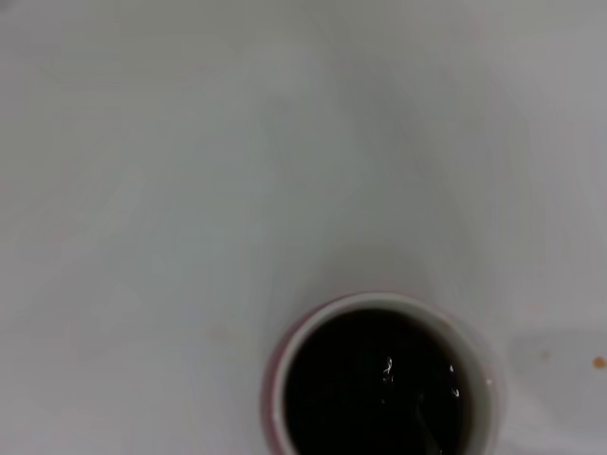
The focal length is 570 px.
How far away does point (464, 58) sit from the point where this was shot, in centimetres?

About 34.0 centimetres

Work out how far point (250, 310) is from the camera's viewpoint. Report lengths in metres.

About 0.291 metres

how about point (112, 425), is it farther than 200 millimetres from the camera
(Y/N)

Y

